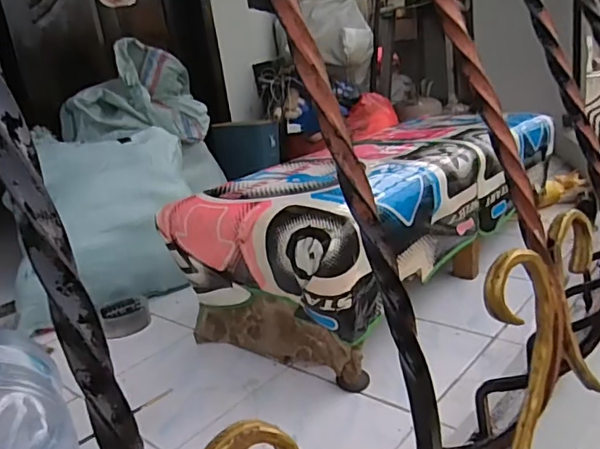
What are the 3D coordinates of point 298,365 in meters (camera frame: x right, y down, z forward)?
(-0.004, 0.284, 1.064)

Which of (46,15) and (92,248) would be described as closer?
(92,248)

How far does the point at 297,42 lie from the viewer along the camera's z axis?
0.801 ft

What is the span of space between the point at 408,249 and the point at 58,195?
2.737 ft

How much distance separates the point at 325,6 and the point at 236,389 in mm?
2256

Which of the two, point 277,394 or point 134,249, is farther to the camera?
point 134,249

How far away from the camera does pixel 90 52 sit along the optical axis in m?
2.015

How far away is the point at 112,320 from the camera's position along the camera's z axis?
4.220 ft

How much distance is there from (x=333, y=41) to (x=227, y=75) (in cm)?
54.1

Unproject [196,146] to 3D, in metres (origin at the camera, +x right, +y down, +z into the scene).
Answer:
(-0.385, -0.290, 1.966)

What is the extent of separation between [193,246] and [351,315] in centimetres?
36.0

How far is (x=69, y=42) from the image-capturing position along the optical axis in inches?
76.73

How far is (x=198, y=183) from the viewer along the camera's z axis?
1.990m

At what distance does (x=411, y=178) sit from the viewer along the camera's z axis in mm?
1079

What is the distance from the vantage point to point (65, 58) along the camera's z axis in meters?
1.959

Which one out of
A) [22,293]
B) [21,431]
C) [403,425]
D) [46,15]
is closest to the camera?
[21,431]

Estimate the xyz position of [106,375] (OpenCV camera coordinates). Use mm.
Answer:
(-62, 48, 168)

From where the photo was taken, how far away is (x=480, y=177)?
1.283m

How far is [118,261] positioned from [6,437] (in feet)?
2.462

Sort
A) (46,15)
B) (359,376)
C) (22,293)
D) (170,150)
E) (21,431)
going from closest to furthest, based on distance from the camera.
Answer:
(21,431)
(359,376)
(22,293)
(170,150)
(46,15)

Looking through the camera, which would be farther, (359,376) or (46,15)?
(46,15)

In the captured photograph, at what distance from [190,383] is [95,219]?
526 millimetres

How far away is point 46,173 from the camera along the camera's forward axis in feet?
4.333
